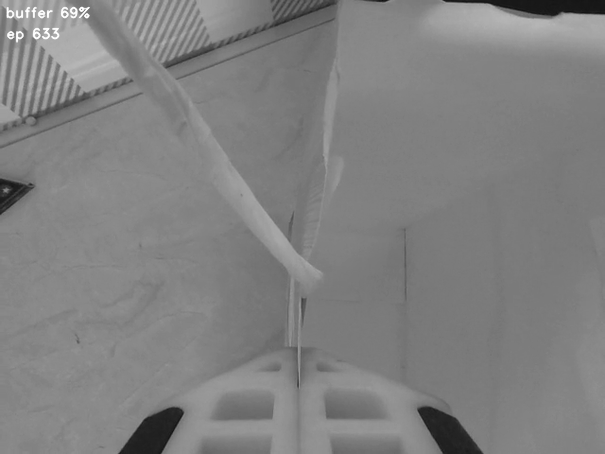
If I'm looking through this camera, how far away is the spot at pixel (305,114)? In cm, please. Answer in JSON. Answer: {"result_cm": 44.0}
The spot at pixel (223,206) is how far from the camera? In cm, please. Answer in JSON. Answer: {"result_cm": 41.5}
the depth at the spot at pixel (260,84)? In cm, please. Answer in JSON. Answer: {"result_cm": 45.4}
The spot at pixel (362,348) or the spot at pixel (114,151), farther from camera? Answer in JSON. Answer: {"result": "spot at pixel (114,151)"}
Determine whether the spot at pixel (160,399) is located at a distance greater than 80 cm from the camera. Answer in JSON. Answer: {"result": false}
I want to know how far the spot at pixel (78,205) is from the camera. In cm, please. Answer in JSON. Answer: {"result_cm": 42.5}
